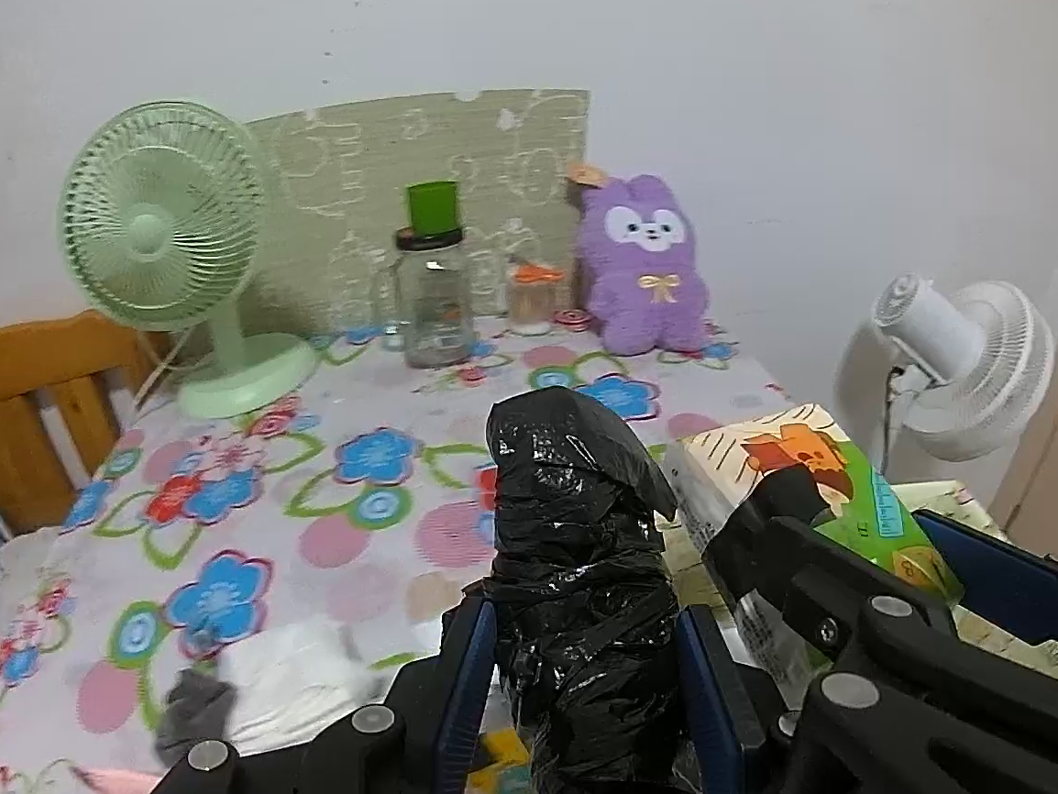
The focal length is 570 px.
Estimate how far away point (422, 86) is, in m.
0.509
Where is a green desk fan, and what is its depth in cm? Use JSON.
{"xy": [163, 241], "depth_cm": 34.2}
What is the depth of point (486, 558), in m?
0.354
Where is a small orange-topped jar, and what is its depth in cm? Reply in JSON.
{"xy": [534, 296], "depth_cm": 59.2}
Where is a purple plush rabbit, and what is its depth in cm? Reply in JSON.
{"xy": [644, 269], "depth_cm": 57.0}
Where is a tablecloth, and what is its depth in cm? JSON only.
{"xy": [227, 507], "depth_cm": 38.5}
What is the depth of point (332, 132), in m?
0.514
